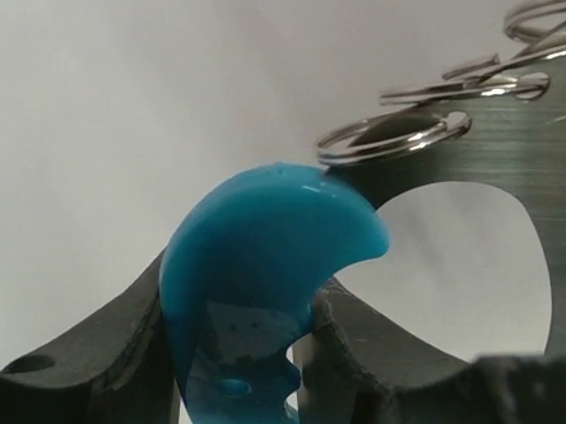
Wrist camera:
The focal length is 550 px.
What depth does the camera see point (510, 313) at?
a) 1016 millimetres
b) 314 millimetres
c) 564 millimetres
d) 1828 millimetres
b
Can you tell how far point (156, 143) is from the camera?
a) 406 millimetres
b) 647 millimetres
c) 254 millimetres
a
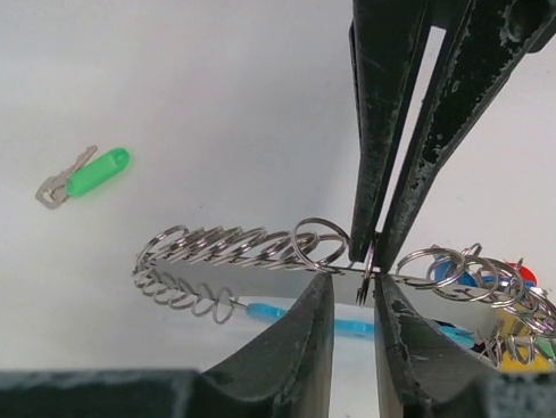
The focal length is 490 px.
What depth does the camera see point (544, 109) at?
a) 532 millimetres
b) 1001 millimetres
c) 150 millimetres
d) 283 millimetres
d
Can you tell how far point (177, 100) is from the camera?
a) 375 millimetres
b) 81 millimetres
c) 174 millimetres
a
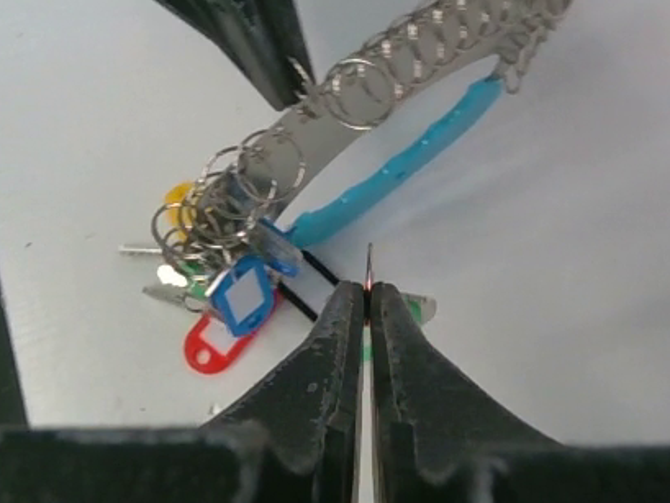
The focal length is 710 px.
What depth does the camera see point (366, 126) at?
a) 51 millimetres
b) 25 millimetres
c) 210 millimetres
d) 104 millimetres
c
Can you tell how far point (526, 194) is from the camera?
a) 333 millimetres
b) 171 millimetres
a
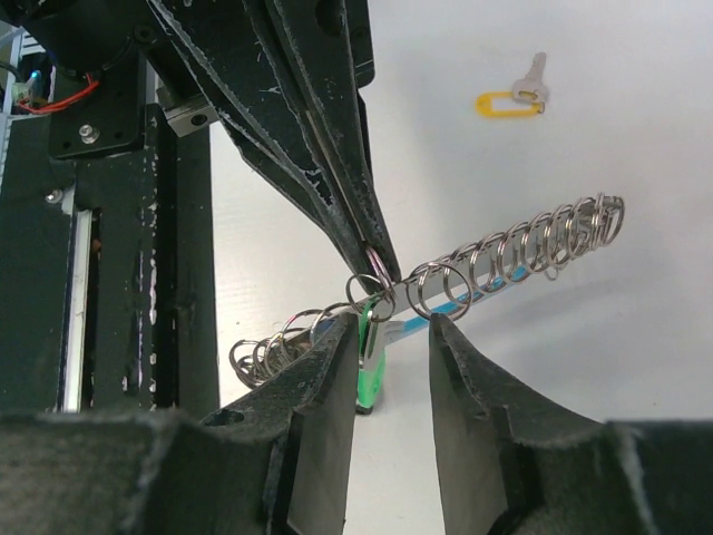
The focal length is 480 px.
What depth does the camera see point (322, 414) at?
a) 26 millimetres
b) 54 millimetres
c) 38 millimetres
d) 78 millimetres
d
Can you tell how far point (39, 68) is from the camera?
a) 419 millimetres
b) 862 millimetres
a
